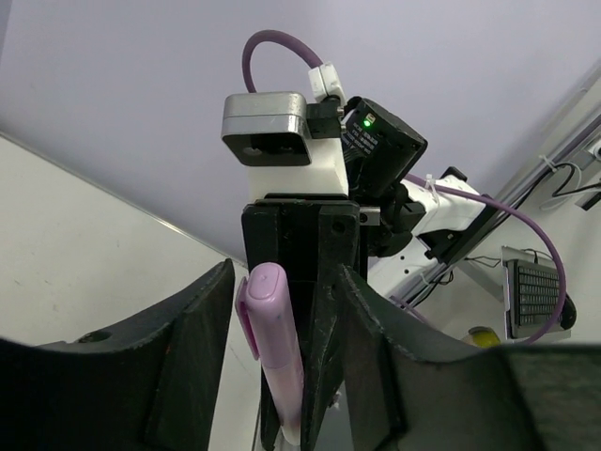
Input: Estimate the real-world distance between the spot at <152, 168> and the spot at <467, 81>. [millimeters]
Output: 674 mm.
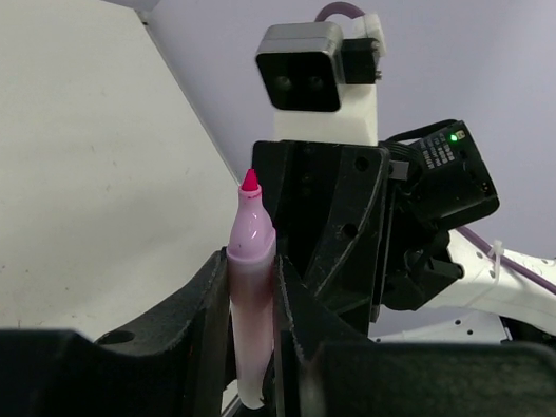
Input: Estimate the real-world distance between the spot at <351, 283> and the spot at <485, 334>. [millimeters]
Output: 373 mm.
